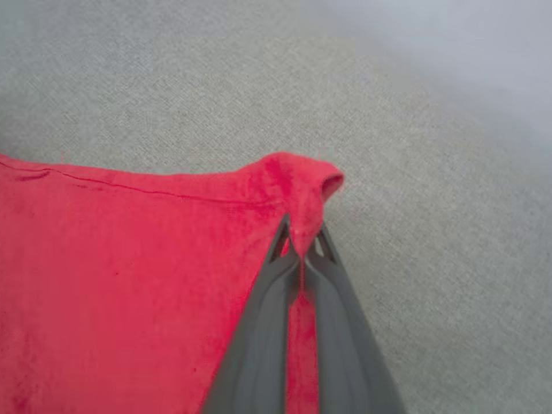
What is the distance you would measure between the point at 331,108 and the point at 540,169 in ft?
0.639

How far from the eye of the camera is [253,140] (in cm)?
22.1

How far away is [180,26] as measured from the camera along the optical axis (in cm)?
26.3

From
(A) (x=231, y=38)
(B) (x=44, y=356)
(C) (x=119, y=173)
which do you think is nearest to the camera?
(B) (x=44, y=356)

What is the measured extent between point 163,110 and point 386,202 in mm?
190

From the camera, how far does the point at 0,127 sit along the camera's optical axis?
0.755 feet

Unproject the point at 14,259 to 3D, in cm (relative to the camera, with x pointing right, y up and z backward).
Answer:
(-16.7, -3.3, -18.7)

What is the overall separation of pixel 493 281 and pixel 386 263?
8.0cm

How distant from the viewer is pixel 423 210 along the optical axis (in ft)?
0.670

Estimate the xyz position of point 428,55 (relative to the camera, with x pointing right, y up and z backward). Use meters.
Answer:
(0.224, 0.223, -0.388)

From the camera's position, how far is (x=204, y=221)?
189mm

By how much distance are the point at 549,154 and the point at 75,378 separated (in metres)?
0.578

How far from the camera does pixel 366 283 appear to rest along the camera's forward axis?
7.33 inches

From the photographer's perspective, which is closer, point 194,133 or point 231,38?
point 194,133

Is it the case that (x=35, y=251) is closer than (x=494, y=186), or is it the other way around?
(x=35, y=251)

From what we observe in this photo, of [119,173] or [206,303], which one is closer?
[206,303]

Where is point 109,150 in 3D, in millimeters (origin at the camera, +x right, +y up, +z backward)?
(-125, 43, -219)

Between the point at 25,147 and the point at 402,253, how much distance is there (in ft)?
0.966

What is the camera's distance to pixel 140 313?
177mm

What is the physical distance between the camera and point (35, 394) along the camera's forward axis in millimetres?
166

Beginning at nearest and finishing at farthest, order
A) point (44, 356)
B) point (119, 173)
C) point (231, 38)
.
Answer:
point (44, 356), point (119, 173), point (231, 38)

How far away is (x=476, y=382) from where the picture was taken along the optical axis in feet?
0.552

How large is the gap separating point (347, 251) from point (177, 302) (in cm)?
11.5
